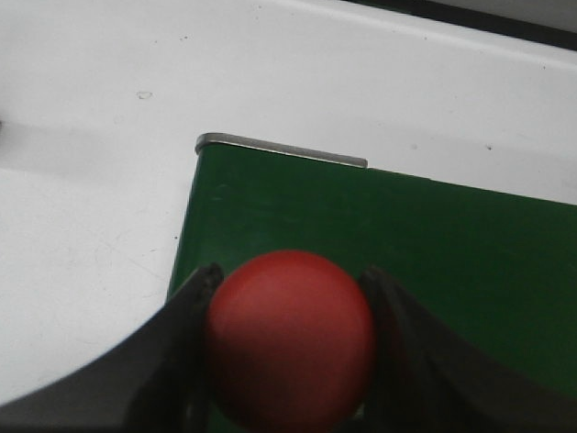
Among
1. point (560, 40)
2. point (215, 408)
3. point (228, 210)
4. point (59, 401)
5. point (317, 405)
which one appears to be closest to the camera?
point (59, 401)

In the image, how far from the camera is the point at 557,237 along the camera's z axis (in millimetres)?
215

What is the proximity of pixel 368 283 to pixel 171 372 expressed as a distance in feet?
0.181

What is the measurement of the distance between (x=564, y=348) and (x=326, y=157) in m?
0.132

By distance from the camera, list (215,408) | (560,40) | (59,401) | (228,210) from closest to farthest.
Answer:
1. (59,401)
2. (215,408)
3. (228,210)
4. (560,40)

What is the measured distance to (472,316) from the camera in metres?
0.195

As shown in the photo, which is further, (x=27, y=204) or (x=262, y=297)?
(x=27, y=204)

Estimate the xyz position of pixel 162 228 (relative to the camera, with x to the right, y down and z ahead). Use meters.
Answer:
(-0.072, 0.007, 0.259)

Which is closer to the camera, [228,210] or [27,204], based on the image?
[228,210]

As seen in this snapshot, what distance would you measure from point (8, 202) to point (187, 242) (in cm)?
12.8

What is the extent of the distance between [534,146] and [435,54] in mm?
98

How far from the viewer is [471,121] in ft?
1.046

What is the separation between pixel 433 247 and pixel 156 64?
21.2cm

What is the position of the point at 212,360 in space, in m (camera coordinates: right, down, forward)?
(-0.016, 0.031, 0.099)

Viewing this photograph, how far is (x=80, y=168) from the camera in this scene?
26.4 centimetres

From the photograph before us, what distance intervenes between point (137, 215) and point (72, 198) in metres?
0.037

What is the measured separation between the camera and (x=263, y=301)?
0.100 meters

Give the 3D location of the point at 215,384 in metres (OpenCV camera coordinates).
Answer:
(-0.016, 0.036, 0.098)

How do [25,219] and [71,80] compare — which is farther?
[71,80]

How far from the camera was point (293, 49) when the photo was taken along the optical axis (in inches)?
12.50

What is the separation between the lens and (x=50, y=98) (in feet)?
0.907

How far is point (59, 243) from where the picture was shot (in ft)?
0.813

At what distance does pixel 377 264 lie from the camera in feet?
0.647
